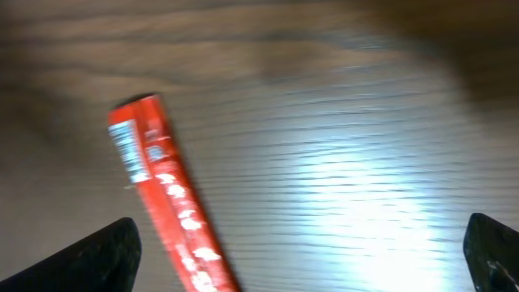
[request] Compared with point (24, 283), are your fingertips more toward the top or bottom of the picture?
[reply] top
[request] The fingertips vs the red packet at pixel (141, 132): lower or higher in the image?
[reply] lower
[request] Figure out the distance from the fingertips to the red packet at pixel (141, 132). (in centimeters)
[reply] 11.5
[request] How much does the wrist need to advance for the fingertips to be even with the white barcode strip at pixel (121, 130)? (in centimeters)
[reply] 8.3
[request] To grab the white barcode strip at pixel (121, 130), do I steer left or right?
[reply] left
